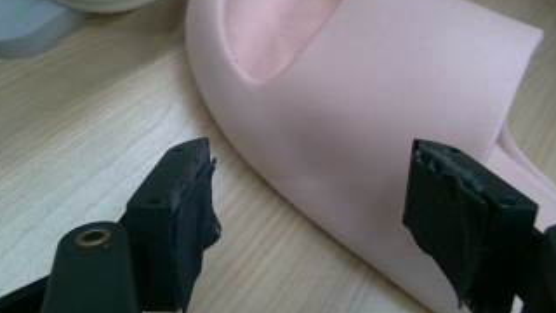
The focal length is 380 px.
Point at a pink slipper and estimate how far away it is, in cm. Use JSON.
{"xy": [350, 61], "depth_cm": 13.6}
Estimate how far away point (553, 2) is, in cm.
29.8
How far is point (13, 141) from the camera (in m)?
0.15
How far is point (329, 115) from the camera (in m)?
0.14
